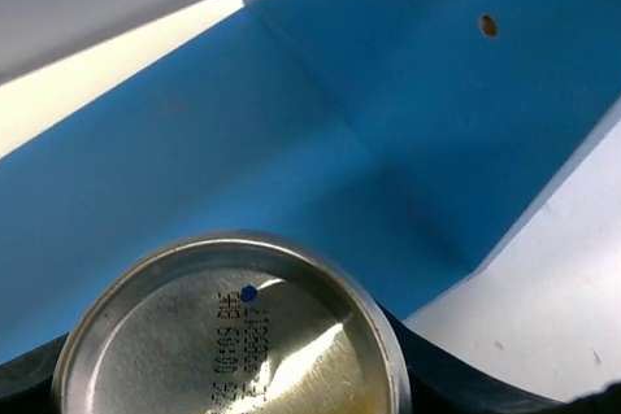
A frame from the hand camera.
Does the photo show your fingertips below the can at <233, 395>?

No.

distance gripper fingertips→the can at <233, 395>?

The gap is 71 mm.

